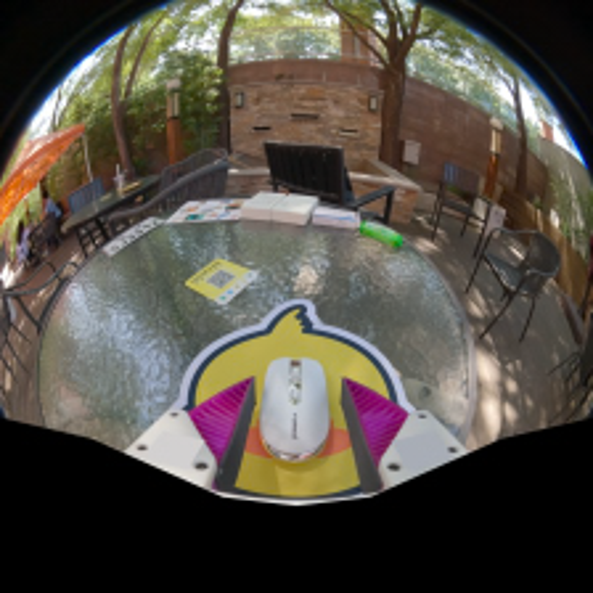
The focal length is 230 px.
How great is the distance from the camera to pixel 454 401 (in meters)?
0.19

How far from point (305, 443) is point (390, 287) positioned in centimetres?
25.5

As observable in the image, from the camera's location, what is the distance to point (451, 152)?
307.9 cm

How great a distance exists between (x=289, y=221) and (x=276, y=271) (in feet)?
0.58

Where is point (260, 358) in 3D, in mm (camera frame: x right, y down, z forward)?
(-37, 65, 231)

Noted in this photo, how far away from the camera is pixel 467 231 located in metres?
2.40

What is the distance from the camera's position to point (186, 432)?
3.16 inches

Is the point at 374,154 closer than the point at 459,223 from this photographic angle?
No

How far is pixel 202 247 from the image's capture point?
400 mm

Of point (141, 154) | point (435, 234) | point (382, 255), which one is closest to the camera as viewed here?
point (382, 255)

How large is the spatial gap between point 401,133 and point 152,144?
4.50m

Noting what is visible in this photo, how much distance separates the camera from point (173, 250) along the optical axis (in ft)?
1.30

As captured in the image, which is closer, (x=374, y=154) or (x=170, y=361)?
(x=170, y=361)

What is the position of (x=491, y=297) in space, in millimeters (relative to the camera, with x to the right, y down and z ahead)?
(1636, 17, 1421)

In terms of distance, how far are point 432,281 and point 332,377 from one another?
254 mm

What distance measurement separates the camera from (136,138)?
2.58 metres

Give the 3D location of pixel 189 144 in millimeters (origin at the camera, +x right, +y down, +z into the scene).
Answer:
(-1730, -2437, 2815)

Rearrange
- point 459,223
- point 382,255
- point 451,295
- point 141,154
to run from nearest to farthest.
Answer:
point 451,295, point 382,255, point 459,223, point 141,154

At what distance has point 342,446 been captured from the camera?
163 mm

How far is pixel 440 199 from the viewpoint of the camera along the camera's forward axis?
6.063 ft

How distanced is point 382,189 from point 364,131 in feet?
10.06

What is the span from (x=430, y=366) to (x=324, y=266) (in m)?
0.22
